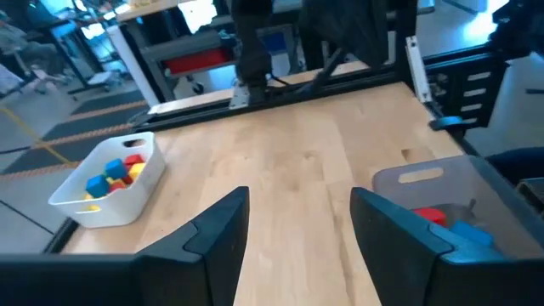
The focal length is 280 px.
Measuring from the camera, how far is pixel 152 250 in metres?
0.061

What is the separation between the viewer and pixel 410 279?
6.7 centimetres

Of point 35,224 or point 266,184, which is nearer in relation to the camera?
point 266,184

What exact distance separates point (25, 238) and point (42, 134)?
2.116 meters

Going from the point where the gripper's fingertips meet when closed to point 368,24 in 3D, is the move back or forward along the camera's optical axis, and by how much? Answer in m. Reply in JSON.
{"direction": "forward", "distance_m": 0.092}

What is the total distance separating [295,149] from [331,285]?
0.289 meters

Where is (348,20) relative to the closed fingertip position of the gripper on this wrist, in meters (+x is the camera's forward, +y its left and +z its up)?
(0.095, -0.045, 0.120)

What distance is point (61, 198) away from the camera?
0.500 m

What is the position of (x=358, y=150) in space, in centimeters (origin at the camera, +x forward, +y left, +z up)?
(52.3, -15.9, 1.1)

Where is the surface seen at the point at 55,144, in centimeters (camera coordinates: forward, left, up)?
(316.7, 254.0, 12.7)

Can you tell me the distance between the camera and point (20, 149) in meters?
3.305

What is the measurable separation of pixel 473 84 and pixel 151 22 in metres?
2.548

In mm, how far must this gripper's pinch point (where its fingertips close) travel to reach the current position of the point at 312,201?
352

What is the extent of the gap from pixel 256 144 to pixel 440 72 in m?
0.476

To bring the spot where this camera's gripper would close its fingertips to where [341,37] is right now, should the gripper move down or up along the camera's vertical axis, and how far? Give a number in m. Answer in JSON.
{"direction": "up", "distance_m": 0.111}

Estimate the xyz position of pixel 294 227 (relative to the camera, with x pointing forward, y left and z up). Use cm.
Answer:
(42.2, -3.1, -11.0)

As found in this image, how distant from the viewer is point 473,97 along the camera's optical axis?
0.683 m

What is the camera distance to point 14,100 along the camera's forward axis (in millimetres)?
5024

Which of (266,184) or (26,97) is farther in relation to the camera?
(26,97)

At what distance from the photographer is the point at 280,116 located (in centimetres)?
68.9

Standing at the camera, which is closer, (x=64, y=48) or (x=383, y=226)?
(x=383, y=226)

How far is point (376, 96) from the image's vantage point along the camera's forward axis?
654 mm

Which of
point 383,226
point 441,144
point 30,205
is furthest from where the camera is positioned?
point 30,205

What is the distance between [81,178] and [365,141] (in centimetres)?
56.7

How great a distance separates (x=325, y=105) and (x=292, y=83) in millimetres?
120

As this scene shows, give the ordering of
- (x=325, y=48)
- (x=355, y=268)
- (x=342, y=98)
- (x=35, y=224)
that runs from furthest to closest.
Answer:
(x=35, y=224)
(x=325, y=48)
(x=342, y=98)
(x=355, y=268)

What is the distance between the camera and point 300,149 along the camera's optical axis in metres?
0.567
